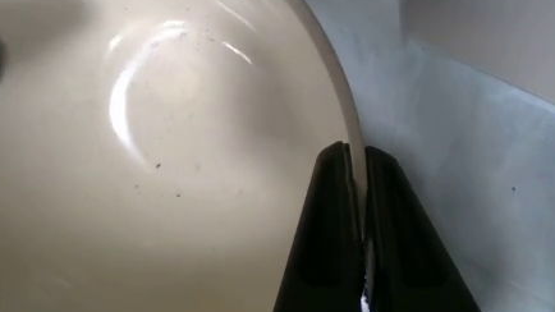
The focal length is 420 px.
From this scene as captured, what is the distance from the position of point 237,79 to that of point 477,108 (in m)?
0.522

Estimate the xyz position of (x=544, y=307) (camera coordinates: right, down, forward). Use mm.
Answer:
(386, 220, 557)

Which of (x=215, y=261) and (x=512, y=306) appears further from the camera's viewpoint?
(x=512, y=306)

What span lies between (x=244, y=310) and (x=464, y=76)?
1.799 feet

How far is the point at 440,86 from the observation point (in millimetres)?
598

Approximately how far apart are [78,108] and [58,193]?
0.118 ft

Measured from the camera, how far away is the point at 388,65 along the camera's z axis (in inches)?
24.50

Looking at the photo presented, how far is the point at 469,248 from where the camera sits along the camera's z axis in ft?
1.953

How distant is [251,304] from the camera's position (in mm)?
152

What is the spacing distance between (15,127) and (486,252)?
1.971 ft

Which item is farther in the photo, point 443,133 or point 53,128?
point 443,133

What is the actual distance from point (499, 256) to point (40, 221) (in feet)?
1.951

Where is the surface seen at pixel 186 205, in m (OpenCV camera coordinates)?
(-0.038, 0.021, 0.180)

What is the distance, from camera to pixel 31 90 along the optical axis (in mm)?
177

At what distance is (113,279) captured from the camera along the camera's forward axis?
0.573 feet

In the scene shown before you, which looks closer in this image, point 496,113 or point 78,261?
point 78,261

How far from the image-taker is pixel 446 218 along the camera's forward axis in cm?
60.4

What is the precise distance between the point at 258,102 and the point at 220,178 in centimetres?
3.6

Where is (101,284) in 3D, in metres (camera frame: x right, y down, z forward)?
(-0.069, 0.051, 0.173)

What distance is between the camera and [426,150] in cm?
61.0

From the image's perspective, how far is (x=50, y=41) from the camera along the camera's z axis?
0.559 feet
